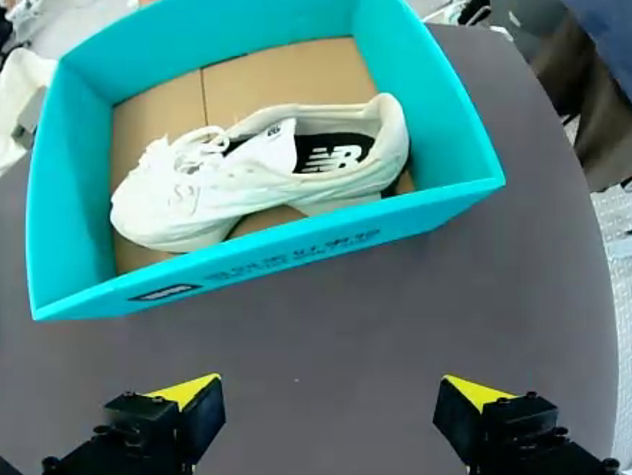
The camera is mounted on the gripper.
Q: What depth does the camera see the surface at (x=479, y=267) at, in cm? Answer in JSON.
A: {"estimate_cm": 30.4}
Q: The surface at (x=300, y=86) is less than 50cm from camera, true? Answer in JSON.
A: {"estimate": true}
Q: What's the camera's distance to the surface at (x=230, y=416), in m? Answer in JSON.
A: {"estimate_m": 0.272}
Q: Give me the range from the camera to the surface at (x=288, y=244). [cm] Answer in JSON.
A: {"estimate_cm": 18.7}
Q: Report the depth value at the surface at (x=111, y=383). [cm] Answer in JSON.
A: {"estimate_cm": 27.6}
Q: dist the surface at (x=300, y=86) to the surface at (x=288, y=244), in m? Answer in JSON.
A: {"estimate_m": 0.244}
